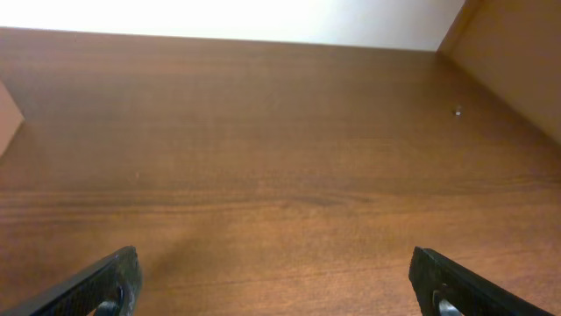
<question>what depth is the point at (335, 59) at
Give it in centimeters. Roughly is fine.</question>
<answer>Approx. 58cm</answer>
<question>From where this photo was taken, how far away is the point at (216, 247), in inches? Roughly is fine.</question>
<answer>Approx. 10in</answer>
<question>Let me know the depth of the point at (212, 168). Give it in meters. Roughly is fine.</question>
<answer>Approx. 0.32m</answer>
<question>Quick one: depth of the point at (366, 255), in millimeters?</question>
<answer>Approx. 268mm</answer>
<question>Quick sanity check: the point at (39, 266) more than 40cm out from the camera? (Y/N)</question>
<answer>N</answer>
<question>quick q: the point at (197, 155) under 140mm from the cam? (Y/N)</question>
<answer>N</answer>
